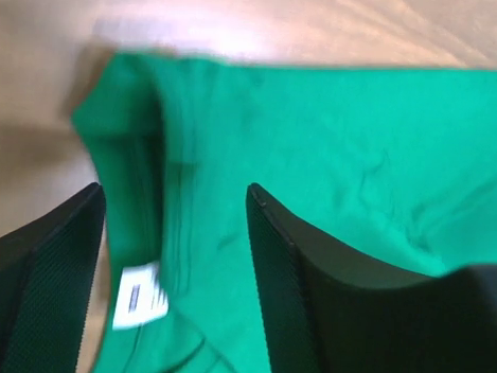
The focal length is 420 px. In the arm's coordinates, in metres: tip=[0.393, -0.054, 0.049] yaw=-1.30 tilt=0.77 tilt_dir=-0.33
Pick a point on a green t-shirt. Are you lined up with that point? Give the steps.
Green t-shirt: at (403, 161)
Where the gripper would land, going straight down: (144, 164)
Gap right in the picture ~ 0.179 m
Gap up in the picture ~ -0.030 m
Picture right, in the arm's axes = (cos(yaw), sin(yaw)) = (cos(-1.30), sin(-1.30)) = (0.267, -0.964)
Picture up, in the arm's axes = (-sin(yaw), cos(yaw)) = (0.964, 0.267)
Move = gap right * picture right + gap up * picture up = 0.179 * (0.267, -0.964) + (-0.030) * (0.964, 0.267) = (0.019, -0.181) m
Goal = tip + move = (0.393, -0.054) + (0.019, -0.181) = (0.412, -0.235) m
Distance to move = sqrt(0.019**2 + (-0.181)**2) = 0.182 m
Lined up (within 0.02 m)? 0.182 >= 0.02, so no
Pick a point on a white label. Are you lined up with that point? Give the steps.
White label: at (141, 299)
Where the gripper would land, going straight down: (144, 164)
Gap right in the picture ~ -0.005 m
Gap up in the picture ~ -0.064 m
Picture right, in the arm's axes = (cos(yaw), sin(yaw)) = (cos(-1.30), sin(-1.30)) = (0.267, -0.964)
Picture up, in the arm's axes = (-sin(yaw), cos(yaw)) = (0.964, 0.267)
Move = gap right * picture right + gap up * picture up = -0.005 * (0.267, -0.964) + (-0.064) * (0.964, 0.267) = (-0.063, -0.012) m
Goal = tip + move = (0.393, -0.054) + (-0.063, -0.012) = (0.330, -0.066) m
Distance to move = sqrt((-0.063)**2 + (-0.012)**2) = 0.064 m
Lined up (within 0.02 m)? 0.064 >= 0.02, so no
